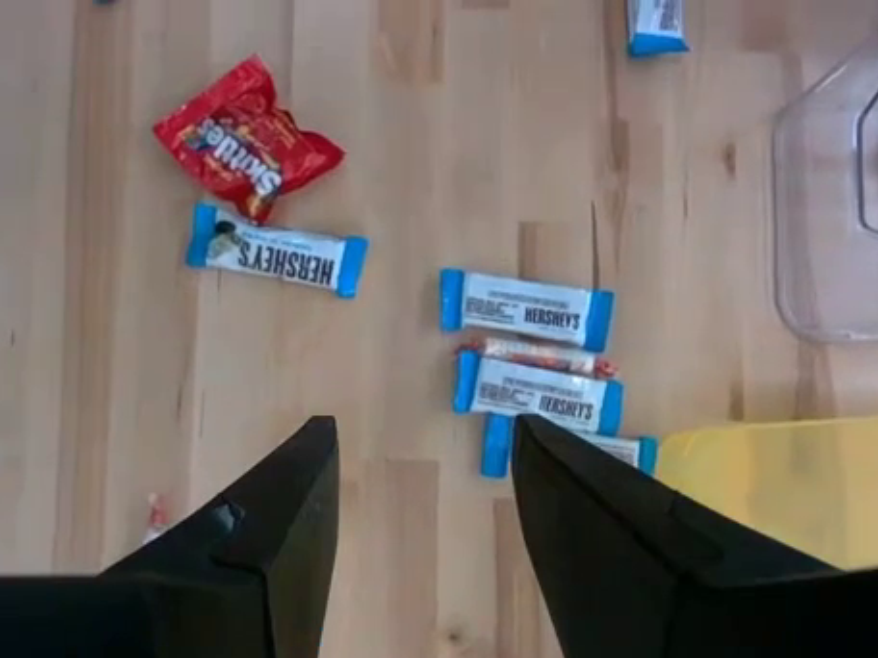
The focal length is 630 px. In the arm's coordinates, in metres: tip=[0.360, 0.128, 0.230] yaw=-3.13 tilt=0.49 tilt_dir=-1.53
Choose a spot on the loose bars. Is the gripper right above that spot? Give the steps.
Loose bars: at (526, 306)
Spot straight below the gripper: (407, 432)
Gap right in the picture ≈ 0.065 m
Gap up in the picture ≈ 0.067 m
Picture right, in the arm's axes = (cos(yaw), sin(yaw)) = (cos(-3.13), sin(-3.13)) = (-1.000, -0.012)
Picture up, in the arm's axes = (-sin(yaw), cos(yaw)) = (0.012, -1.000)
Move = gap right × picture right + gap up × picture up = 0.065 × (-1.000, -0.012) + 0.067 × (0.012, -1.000) = (-0.064, -0.068) m
Target = tip + move = (0.360, 0.128) + (-0.064, -0.068) = (0.296, 0.060) m
Distance to move = √((-0.064)² + (-0.068)²) = 0.093 m
Lined up (within 0.02 m)? 0.093 ≥ 0.02, so no
